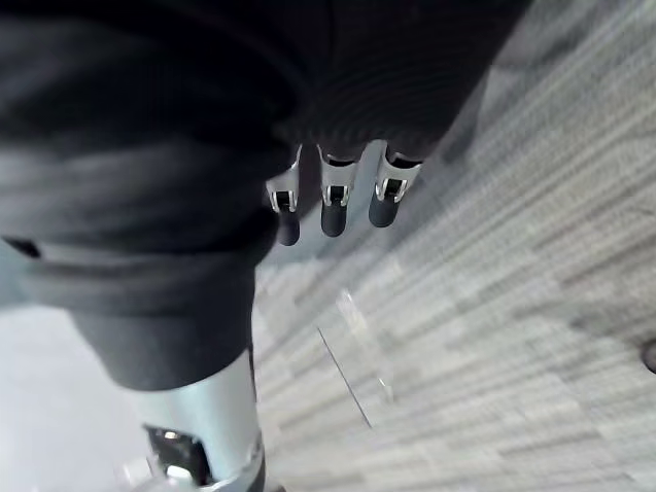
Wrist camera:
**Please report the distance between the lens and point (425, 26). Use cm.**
~4 centimetres

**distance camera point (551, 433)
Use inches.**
~22 inches

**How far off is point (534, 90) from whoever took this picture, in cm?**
~50 centimetres

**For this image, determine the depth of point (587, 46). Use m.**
~0.45 metres

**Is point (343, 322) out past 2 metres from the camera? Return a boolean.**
False

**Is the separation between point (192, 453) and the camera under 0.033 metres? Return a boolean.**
False

